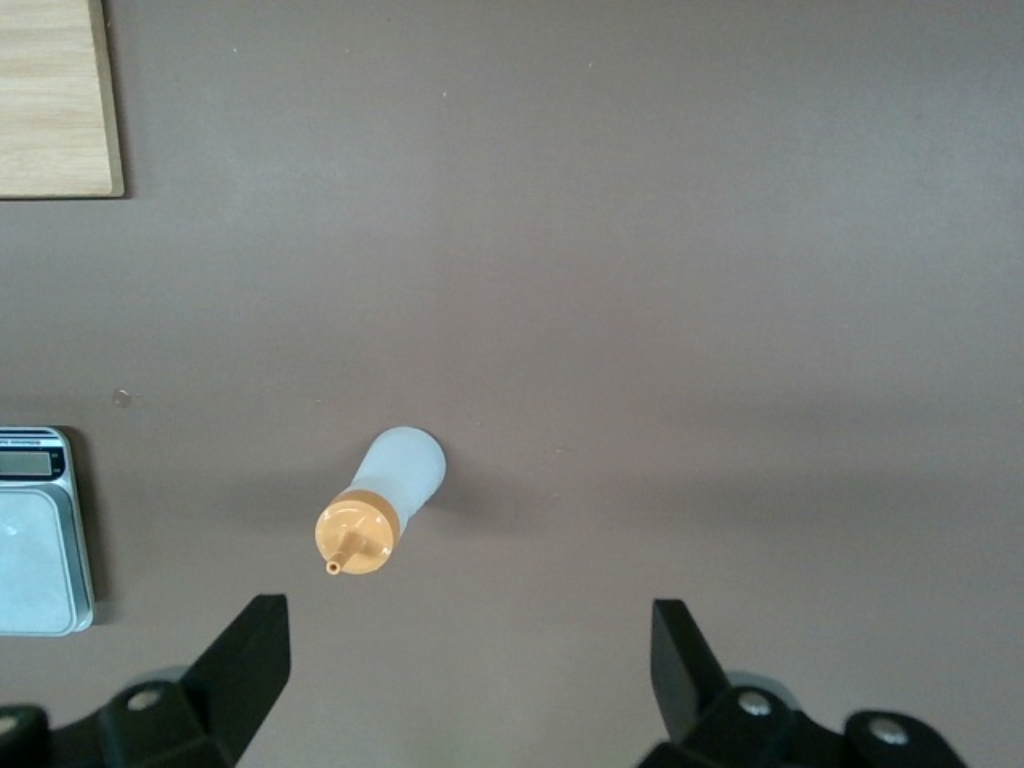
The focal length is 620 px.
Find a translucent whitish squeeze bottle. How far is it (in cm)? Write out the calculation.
Pixel: (360, 527)
Opposite edges: (351, 483), (407, 524)
Apparent span = √((407 − 351)² + (524 − 483)²) = 69 px
Physical span ≈ 4.8 cm
Distance from the camera = focal length × physical span / apparent span = 620 × 4.8 / 69 = 43.1 cm
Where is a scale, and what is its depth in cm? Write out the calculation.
Pixel: (44, 564)
Opposite edges: (46, 428), (46, 634)
Apparent span = 634 − 428 = 206 px
Physical span ≈ 19.6 cm
Distance from the camera = focal length × physical span / apparent span = 620 × 19.6 / 206 = 59.0 cm
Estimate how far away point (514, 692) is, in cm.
60.2
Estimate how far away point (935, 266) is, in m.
0.50
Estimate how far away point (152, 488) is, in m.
0.58
